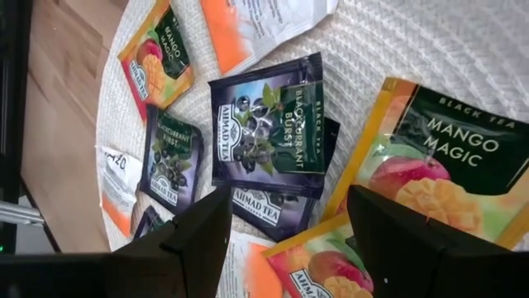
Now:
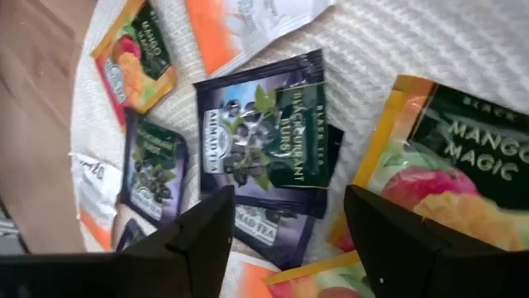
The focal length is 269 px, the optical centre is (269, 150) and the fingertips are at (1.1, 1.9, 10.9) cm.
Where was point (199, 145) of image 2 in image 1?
[213, 137]
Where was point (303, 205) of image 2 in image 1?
[303, 188]
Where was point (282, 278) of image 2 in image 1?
[279, 249]
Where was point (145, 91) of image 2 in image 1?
[166, 89]
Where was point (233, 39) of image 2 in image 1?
[245, 42]
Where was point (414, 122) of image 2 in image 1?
[399, 117]
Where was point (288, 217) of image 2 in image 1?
[290, 200]
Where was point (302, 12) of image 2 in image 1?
[305, 20]
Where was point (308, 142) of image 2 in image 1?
[308, 134]
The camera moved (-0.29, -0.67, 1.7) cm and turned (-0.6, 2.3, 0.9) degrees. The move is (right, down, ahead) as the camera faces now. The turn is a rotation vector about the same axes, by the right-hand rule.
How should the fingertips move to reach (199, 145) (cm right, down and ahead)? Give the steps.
Match in image 1: (213, 137)
Lens distortion: small
Without the rotation = (213, 137) rotated by (0.6, -2.3, -0.9) degrees = (201, 135)
Disparity in y = 135 − 145 = -10 px
Pixels from centre = 135 − 150 = -15 px
Depth = (focal length × move down − pixels from centre × move ahead) ÷ disparity = (269 × (-0.67) − (-15) × 1.7) ÷ (-10) = (-180.23 − (-25.5)) ÷ (-10) = -154.73 ÷ (-10) = 15.5 cm
Right of the camera = (x − centre x) × depth ÷ focal length = (199 − 269) × 15.5 ÷ 269 = -4.0 cm
Down from the camera = (y − centre y) × depth ÷ focal length = (145 − 150) × 15.5 ÷ 269 = -0.3 cm
Offset = (right, down, depth) − fingertips = (-4.0, -0.3, 15.5) − (1.1, 1.9, 10.9) = (-5.1, -2.2, 4.6) cm
Between the fingers? no
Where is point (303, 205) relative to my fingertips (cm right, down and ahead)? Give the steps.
Match in image 1: (303, 188)
Lens distortion: small
Without the rotation = (303, 188) rotated by (0.6, -2.3, -0.9) degrees = (293, 185)
Disparity in y = 185 − 205 = -20 px
Pixels from centre = 185 − 150 = 35 px
Depth = (focal length × move down − pixels from centre × move ahead) ÷ disparity = (269 × (-0.67) − 35 × 1.7) ÷ (-20) = (-180.23 − 59.5) ÷ (-20) = -239.73 ÷ (-20) = 12.0 cm
Right of the camera = (x − centre x) × depth ÷ focal length = (303 − 269) × 12.0 ÷ 269 = 1.5 cm
Down from the camera = (y − centre y) × depth ÷ focal length = (205 − 150) × 12.0 ÷ 269 = 2.5 cm
Offset = (right, down, depth) − fingertips = (1.5, 2.5, 12.0) − (1.1, 1.9, 10.9) = (0.4, 0.6, 1.1) cm
Between the fingers? maybe
